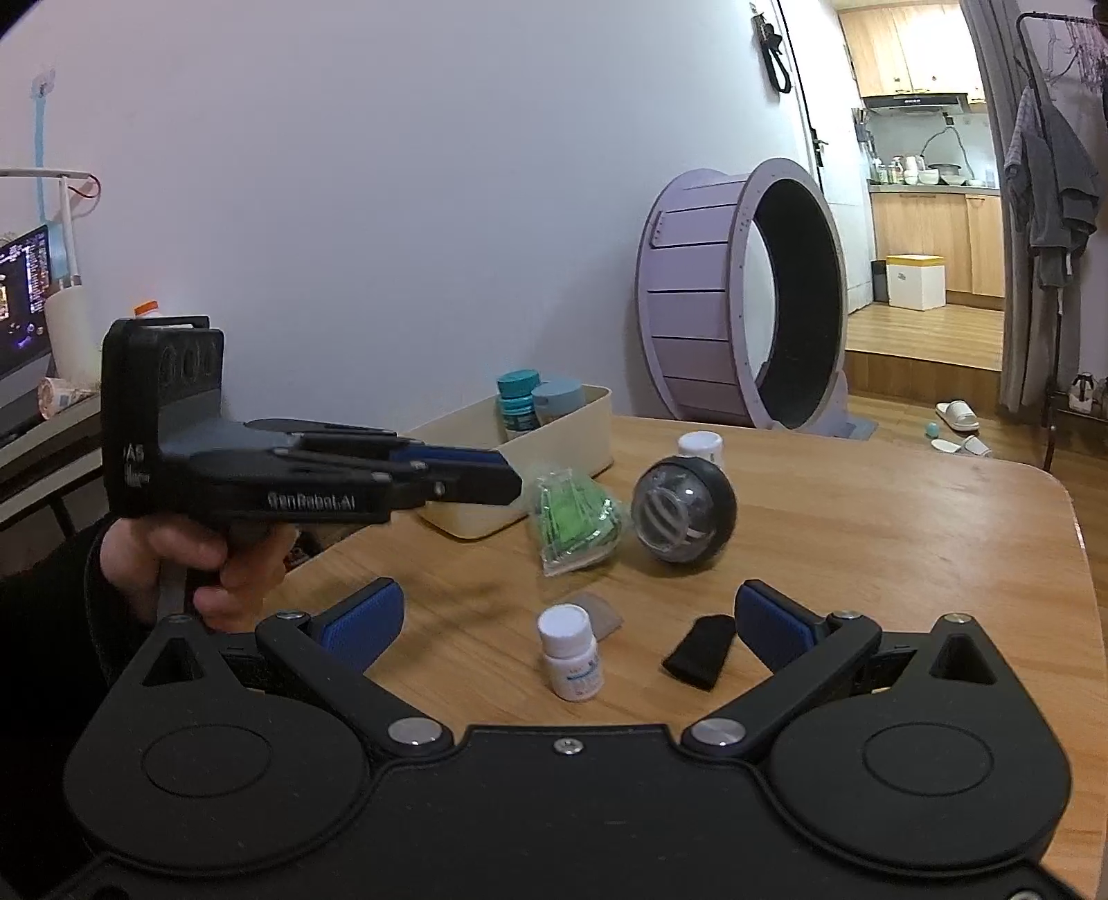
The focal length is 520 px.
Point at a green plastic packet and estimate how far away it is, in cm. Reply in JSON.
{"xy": [574, 522], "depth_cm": 34.0}
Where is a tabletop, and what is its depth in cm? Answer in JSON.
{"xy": [900, 525], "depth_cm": 31.1}
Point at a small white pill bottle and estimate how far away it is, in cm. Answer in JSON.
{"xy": [568, 651], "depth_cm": 23.1}
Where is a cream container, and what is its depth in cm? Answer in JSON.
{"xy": [554, 451], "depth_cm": 43.0}
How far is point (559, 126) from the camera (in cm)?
110.2
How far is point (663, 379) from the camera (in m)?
1.31
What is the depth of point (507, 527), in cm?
42.2
